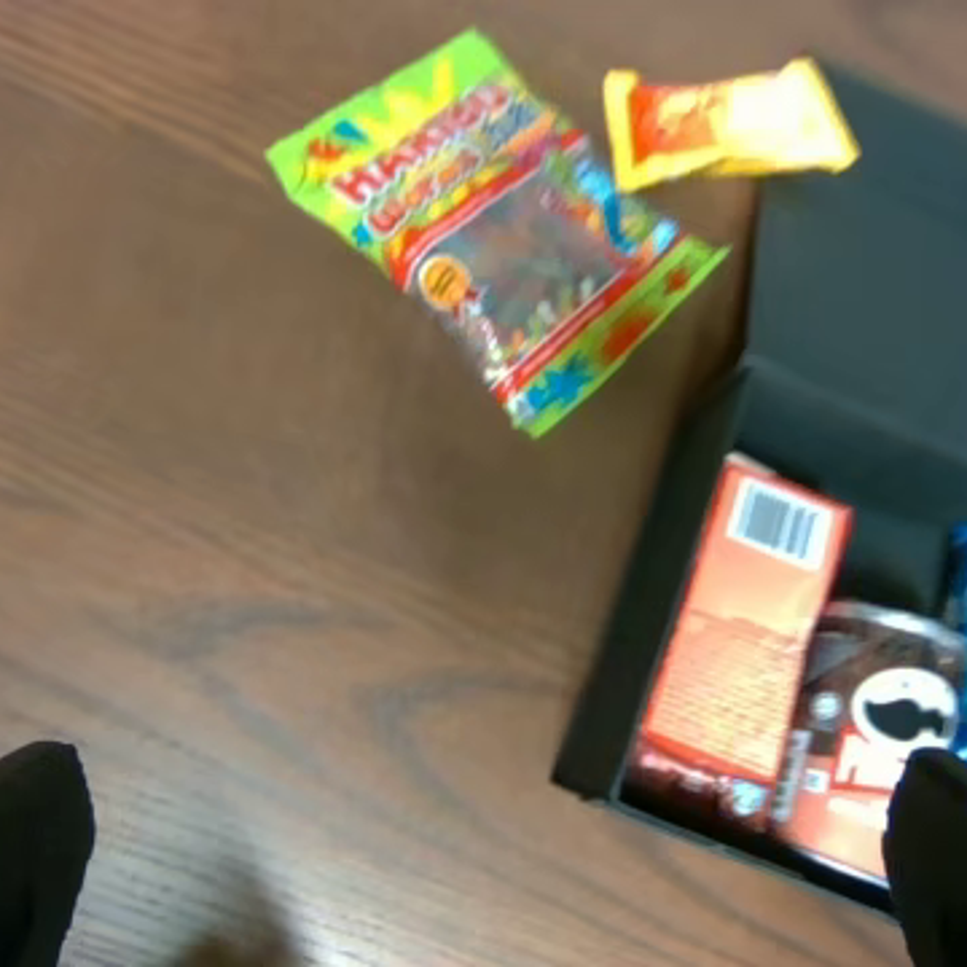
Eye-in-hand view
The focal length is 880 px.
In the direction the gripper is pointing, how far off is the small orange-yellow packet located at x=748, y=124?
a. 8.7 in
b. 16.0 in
b
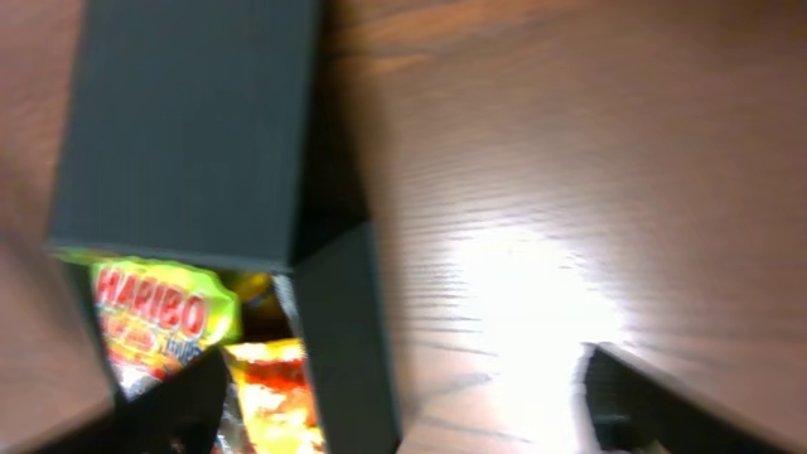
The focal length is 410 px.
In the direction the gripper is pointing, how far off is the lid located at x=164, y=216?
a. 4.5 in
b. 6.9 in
a
